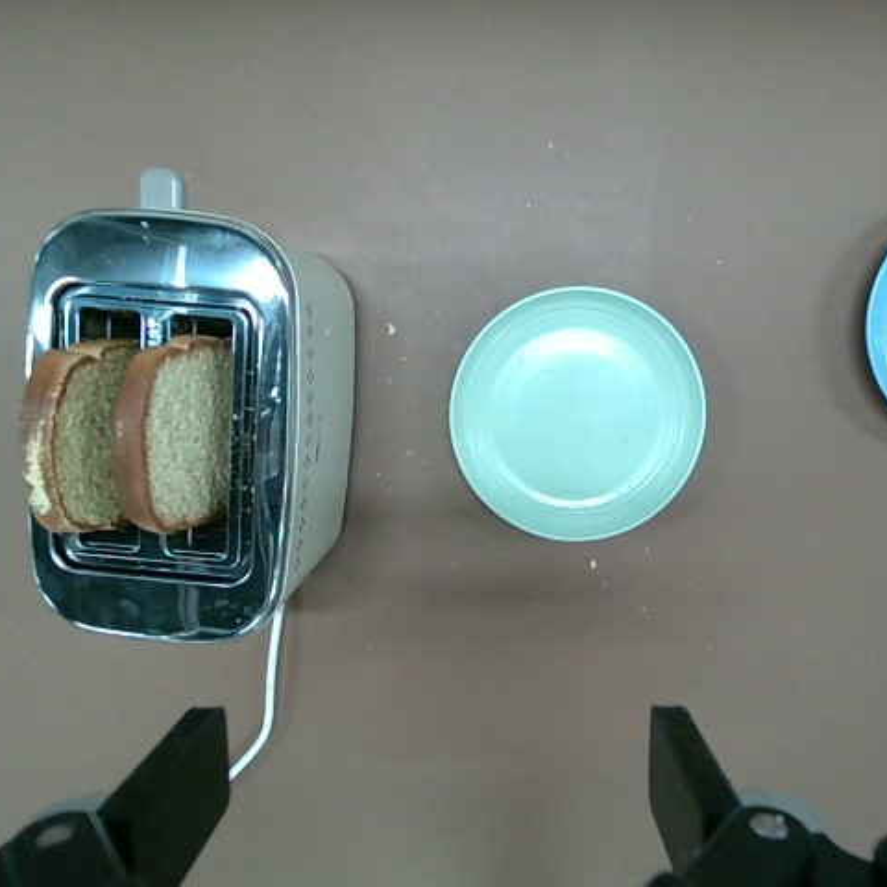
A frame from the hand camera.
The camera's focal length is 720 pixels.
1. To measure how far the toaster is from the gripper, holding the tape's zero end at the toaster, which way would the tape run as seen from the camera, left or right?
right
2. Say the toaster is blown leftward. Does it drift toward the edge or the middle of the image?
the edge
